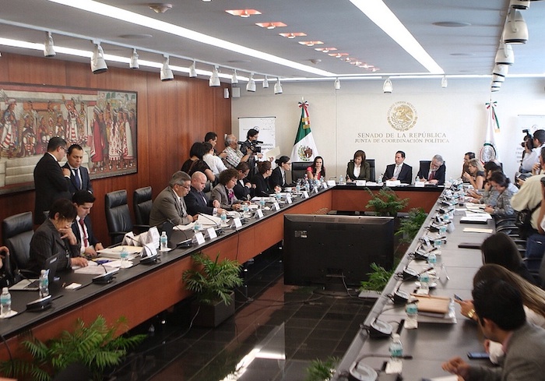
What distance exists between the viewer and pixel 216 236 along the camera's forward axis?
20.0 feet

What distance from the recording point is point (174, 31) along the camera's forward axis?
20.4 feet

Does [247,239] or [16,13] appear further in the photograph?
[247,239]

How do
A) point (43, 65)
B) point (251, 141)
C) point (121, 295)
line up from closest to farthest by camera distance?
point (121, 295) < point (43, 65) < point (251, 141)

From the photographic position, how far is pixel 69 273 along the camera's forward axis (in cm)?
444

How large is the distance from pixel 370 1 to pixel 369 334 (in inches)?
111

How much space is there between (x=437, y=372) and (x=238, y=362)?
2.36 meters

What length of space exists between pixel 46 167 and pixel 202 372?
337cm

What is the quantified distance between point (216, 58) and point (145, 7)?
12.1ft

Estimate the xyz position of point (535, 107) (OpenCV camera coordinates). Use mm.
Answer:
(5257, -1651, 12992)

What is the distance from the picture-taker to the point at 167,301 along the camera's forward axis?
16.7 ft

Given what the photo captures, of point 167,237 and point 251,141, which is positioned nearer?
point 167,237

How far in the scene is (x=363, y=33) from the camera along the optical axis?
641cm

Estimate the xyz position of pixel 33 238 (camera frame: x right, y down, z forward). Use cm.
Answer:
(-164, 33, 447)

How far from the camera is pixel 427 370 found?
266 cm

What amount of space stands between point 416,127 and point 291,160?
9.01 ft

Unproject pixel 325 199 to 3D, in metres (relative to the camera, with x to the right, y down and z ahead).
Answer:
(0.92, 0.16, 11.16)

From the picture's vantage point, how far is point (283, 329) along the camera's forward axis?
5605 mm

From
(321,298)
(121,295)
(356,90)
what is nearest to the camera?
(121,295)

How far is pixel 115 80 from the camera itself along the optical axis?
31.5 ft

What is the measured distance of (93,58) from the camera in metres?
6.57

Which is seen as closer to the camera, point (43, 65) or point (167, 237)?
point (167, 237)

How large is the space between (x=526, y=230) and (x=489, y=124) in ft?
25.3
